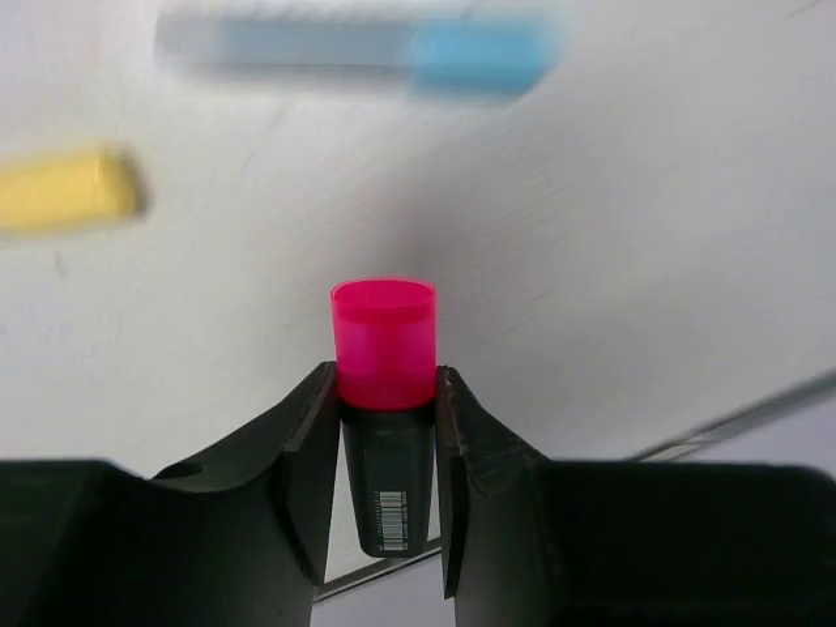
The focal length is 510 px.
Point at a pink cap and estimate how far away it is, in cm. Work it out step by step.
Location: (384, 341)
Opposite edges: (384, 278), (384, 410)
Size in pixels = 410 - 278 = 132 px
Physical size ≈ 3.4 cm
Distance = focal length * physical size / size in pixels = 510 * 3.4 / 132 = 13.1 cm
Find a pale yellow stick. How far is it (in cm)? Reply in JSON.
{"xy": [65, 191], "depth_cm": 16.9}
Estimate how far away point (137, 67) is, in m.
0.17
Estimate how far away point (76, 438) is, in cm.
23.0
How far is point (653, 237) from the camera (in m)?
0.20
